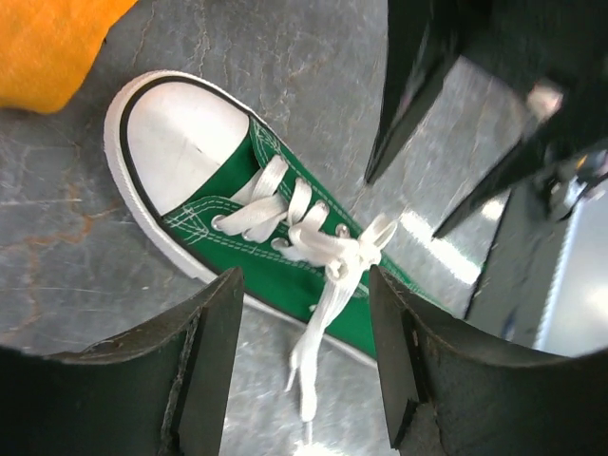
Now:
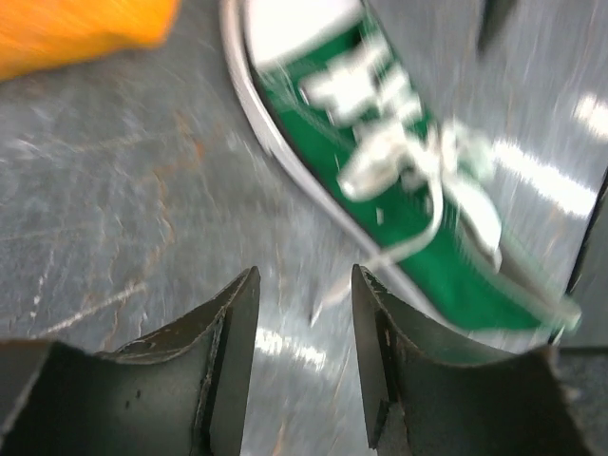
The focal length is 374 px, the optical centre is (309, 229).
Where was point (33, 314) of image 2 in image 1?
out of view
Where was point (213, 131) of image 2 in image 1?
[106, 206]
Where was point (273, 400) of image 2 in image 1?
out of view
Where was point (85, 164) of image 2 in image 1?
out of view
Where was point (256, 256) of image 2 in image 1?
hidden
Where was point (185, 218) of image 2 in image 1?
[55, 296]
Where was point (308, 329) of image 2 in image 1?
hidden
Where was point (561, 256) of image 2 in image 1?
hidden
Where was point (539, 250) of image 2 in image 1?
hidden
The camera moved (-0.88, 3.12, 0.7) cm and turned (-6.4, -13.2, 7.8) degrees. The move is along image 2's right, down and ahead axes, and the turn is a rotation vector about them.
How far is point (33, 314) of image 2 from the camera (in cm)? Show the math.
Same point in image 1: out of view, so can't triangulate
Estimated depth: about 18.4 cm
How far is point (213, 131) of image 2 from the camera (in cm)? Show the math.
Same point in image 1: (106, 206)
Lens distortion: small
Without the rotation = (106, 206) rotated by (6.4, 13.2, -7.8) degrees = (202, 188)
Disparity in y = 188 - 131 = 57 px
Pixels from centre = 188 - 229 = -41 px
Depth = (focal length * move down - pixels from centre * move ahead) / disparity = (374 * 3.12 - (-41) * 0.7) / 57 = (1166.88 - (-28.7)) / 57 = 1195.58 / 57 = 21.0 cm
